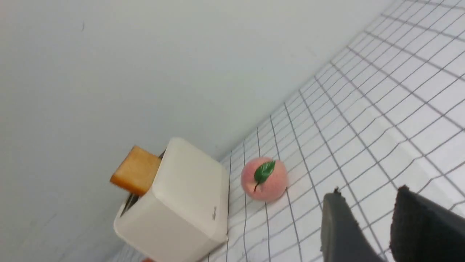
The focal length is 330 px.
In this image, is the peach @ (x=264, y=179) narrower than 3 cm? No.
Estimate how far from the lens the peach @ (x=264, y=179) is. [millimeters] 490
